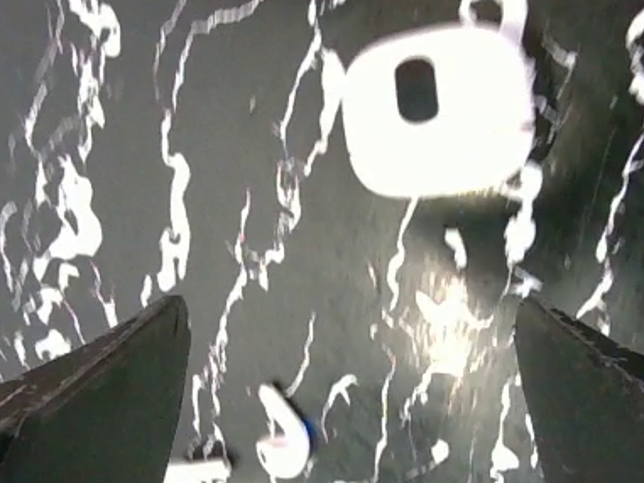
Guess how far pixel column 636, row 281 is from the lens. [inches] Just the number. 7.0
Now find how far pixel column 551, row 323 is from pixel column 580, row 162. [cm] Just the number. 7.4
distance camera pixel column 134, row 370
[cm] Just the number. 11.6
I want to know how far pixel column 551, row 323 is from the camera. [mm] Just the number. 122
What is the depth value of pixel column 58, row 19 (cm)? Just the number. 26.8
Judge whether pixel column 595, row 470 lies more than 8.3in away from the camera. No.
